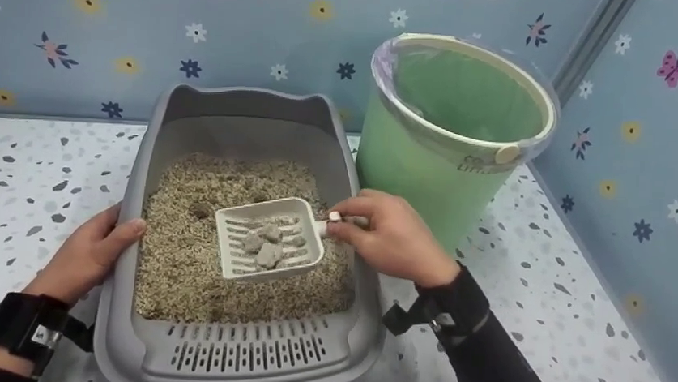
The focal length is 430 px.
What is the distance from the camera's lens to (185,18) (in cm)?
72.9

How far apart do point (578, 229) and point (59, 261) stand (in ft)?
3.025

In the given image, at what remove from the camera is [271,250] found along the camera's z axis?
0.495 metres

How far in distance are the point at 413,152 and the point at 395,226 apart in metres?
0.130

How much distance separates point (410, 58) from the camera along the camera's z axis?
680mm

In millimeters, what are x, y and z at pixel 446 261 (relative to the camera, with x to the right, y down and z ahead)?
(113, 74, 447)

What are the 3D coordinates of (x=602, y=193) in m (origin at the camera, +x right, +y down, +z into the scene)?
(0.523, 0.005, 0.844)

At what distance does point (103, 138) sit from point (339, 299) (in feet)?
1.711

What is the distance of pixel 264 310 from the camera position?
0.586m

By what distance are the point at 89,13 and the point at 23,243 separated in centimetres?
38.0

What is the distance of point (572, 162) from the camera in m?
0.922

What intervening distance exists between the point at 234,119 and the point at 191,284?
0.334 metres

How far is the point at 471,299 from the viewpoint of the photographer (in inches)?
17.44

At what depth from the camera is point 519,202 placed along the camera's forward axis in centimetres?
86.9

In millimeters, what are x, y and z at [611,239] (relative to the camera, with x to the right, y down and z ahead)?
(525, 94, 822)

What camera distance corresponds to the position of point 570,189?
926 mm

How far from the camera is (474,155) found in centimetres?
51.6
